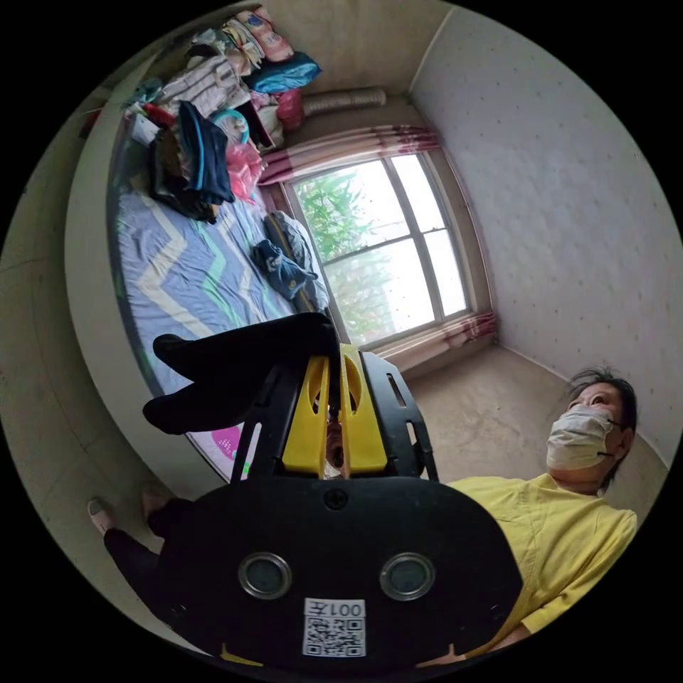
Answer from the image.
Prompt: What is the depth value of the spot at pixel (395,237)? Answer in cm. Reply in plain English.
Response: Around 265 centimeters.

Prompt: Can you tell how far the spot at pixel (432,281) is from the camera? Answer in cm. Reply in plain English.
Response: Its depth is about 287 centimeters.

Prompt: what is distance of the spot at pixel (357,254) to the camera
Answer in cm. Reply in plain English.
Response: Estimated at 271 centimeters.

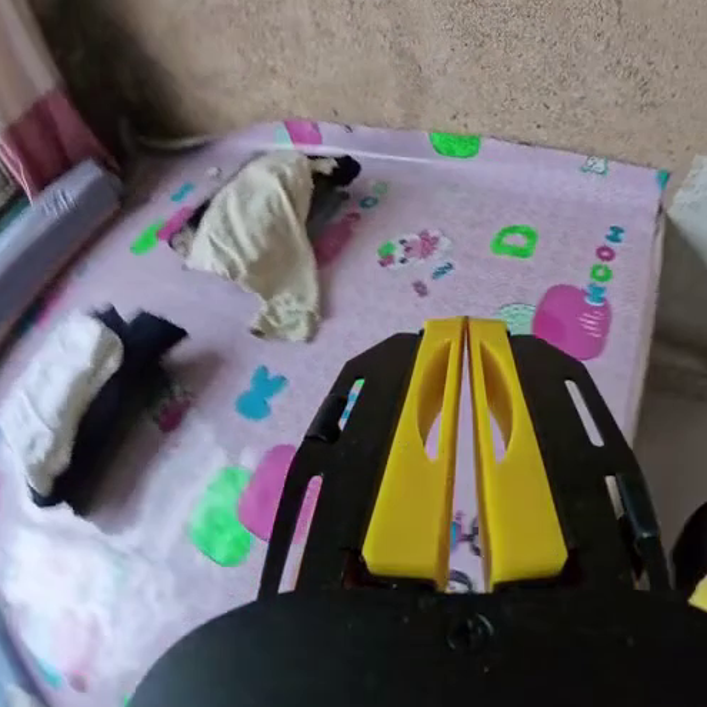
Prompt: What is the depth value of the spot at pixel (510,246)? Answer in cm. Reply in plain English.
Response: Around 65 centimeters.

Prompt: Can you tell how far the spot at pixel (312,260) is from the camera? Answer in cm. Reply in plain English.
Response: Its depth is about 73 centimeters.

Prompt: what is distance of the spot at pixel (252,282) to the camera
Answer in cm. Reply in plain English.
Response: Estimated at 72 centimeters.

